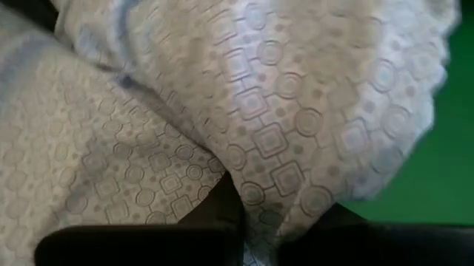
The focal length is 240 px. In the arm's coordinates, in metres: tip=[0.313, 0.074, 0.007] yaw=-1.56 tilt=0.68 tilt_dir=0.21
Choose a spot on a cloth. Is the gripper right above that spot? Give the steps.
Cloth: at (277, 93)
Going straight down, the gripper lands at: (260, 174)
Error right in the picture ≈ 0.009 m
Error up in the picture ≈ 0.021 m
Picture right, in the arm's axes = (cos(yaw), sin(yaw)) = (cos(-1.56), sin(-1.56)) = (0.011, -1.000)
Picture up, in the arm's axes = (-sin(yaw), cos(yaw)) = (1.000, 0.011)
Move = error right * picture right + error up * picture up = 0.009 * (0.011, -1.000) + 0.021 * (1.000, 0.011) = (0.021, -0.009) m
Target = tip + move = (0.313, 0.074) + (0.021, -0.009) = (0.334, 0.065) m
Distance to move = sqrt(0.021^2 + (-0.009)^2) = 0.023 m
Lined up (within 0.02 m)? 0.023 >= 0.02, so no
